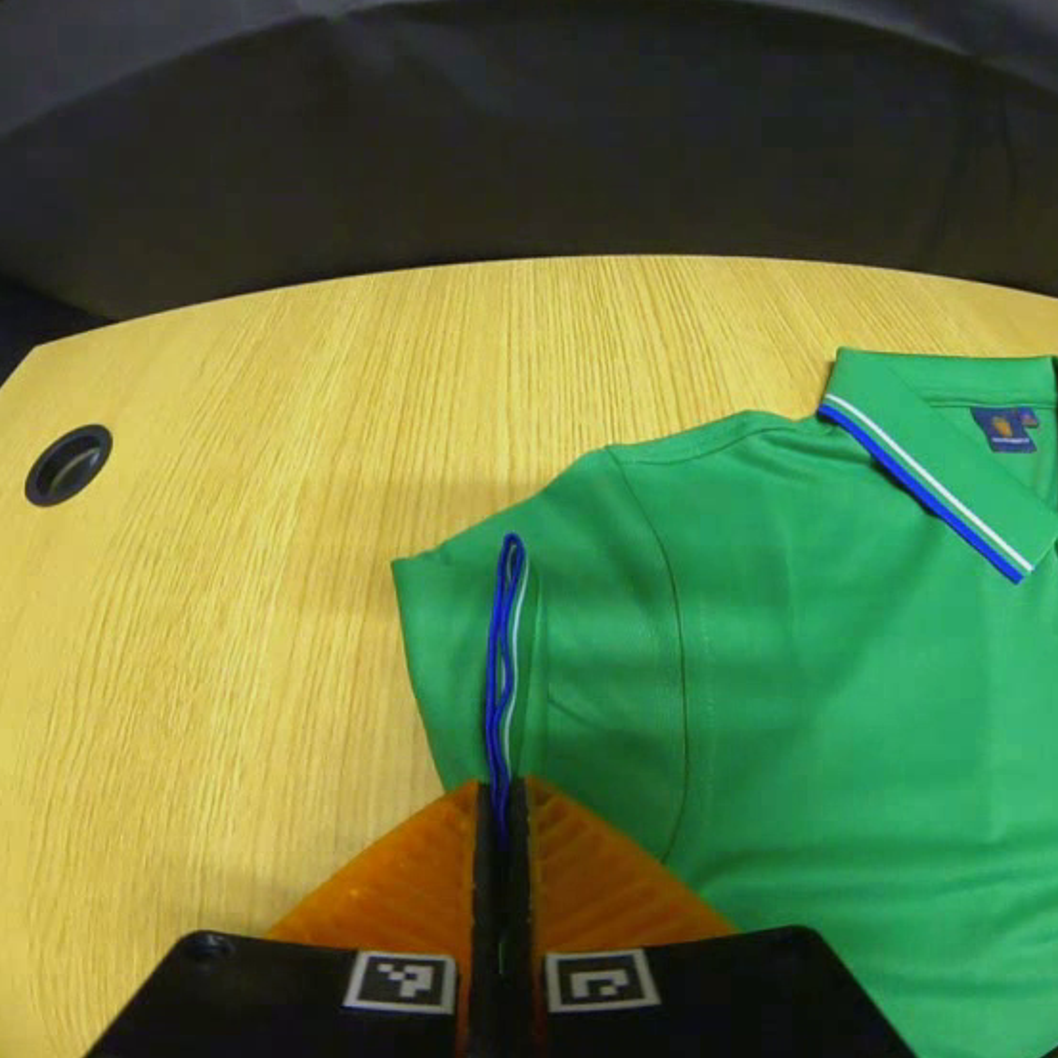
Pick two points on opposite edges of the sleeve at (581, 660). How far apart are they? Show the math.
Actual size ≈ 7.5 cm
Edges: (414, 687), (680, 645)
Apparent size = √((680 − 414)² + (687 − 645)²) = 269 px
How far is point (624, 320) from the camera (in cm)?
25.4
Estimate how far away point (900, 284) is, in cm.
26.5
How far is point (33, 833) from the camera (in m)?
0.132
